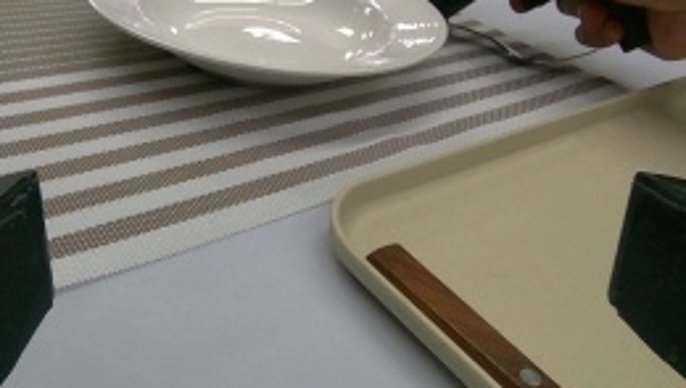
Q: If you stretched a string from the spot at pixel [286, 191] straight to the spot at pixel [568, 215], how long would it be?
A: It's about 124 millimeters.
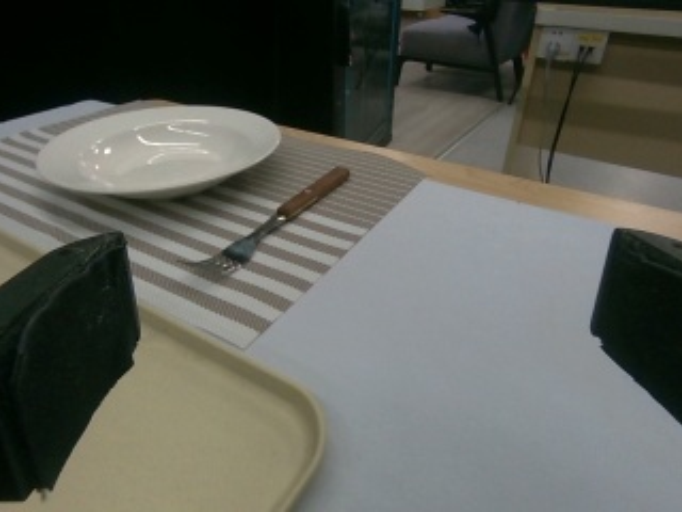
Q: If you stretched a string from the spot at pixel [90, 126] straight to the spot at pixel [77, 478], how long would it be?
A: It's about 373 millimeters.
